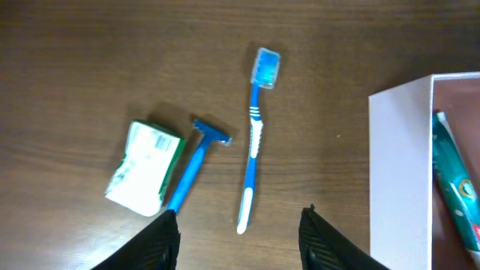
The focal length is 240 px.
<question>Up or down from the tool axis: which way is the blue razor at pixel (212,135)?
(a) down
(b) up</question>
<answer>a</answer>
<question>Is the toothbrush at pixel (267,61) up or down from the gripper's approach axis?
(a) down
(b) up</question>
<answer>b</answer>
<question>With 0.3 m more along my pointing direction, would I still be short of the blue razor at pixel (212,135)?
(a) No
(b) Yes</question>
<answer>a</answer>
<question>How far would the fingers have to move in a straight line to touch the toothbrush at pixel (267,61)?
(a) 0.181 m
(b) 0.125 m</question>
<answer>a</answer>
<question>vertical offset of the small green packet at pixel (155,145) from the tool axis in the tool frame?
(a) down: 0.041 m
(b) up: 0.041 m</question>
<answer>a</answer>
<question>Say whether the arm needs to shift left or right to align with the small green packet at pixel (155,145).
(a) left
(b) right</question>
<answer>a</answer>
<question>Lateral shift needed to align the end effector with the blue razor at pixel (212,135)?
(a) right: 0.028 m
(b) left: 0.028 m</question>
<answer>b</answer>
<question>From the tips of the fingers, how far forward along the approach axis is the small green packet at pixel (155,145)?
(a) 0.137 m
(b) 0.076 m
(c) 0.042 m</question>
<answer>a</answer>
